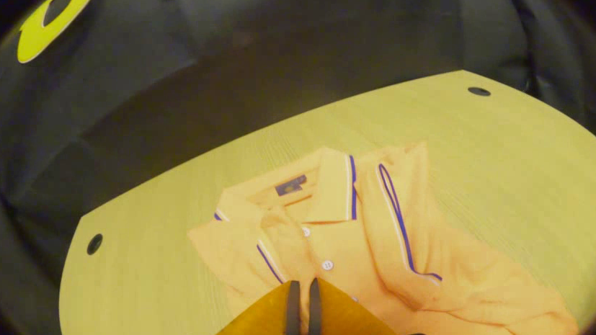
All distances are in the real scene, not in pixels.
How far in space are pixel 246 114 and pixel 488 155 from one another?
0.43m

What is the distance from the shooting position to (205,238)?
22.5cm

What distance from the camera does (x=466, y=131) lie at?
28.7cm

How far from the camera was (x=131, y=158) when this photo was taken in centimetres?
39.7

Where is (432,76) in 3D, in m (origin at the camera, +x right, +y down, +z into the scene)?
(0.357, -0.287, 0.500)

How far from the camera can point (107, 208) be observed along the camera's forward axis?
0.39 m

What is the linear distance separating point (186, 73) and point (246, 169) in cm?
23.4

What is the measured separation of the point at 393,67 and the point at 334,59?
15.4 centimetres

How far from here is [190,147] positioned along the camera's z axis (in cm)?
43.6

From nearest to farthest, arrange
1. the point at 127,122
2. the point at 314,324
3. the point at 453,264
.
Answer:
the point at 314,324 → the point at 453,264 → the point at 127,122

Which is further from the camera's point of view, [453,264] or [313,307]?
[453,264]

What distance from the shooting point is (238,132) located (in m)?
0.46

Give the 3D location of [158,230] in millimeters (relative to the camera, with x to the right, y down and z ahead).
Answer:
(-215, 105, 293)

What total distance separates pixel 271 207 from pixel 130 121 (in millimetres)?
353

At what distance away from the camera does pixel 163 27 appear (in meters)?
0.28

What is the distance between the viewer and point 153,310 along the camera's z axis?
0.573 feet

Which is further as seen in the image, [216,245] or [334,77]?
[334,77]
